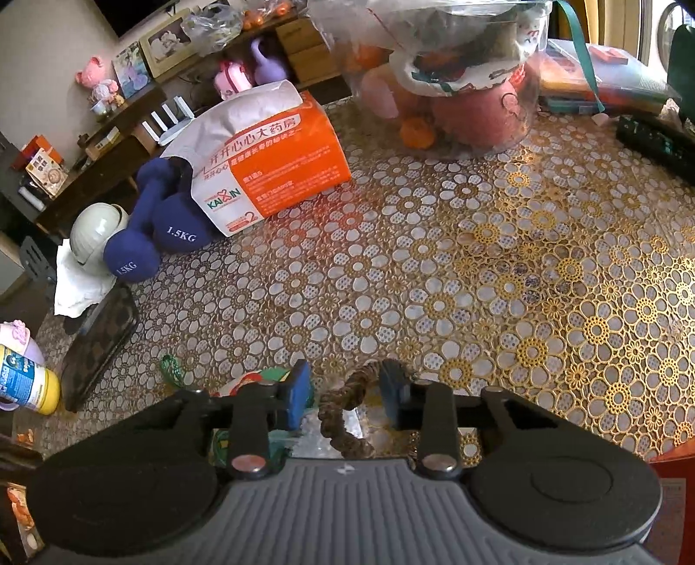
Looking through the camera, point (409, 169) is about 0.266 m away.
The camera sees point (428, 49) at a depth of 0.187 m.
Point (409, 169) and point (428, 49) are 0.108 m apart.
The camera depth at point (334, 123) is 0.340 m.
The estimated depth of point (398, 405) from the camera is 0.093 m.
The distance of point (378, 247) from point (334, 123) is about 0.195 m.
Seen from the camera, of point (459, 42) and point (482, 427) the further one is point (459, 42).
From where the picture was taken, point (378, 247) is about 0.236 m away.
